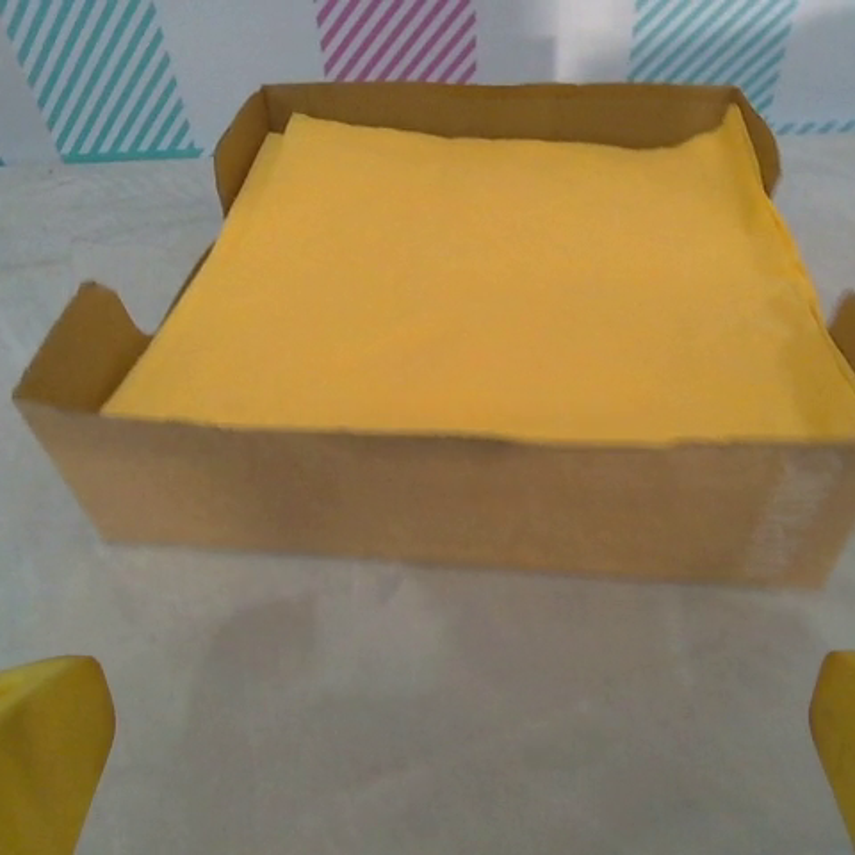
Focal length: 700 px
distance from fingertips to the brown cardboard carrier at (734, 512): 10.0 cm
